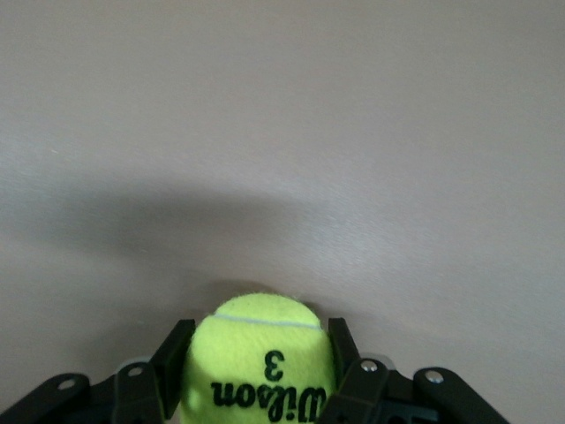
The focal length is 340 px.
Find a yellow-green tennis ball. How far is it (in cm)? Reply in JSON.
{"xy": [259, 364], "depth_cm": 11.8}
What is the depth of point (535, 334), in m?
0.185
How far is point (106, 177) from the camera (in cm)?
16.8
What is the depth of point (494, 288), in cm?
18.4
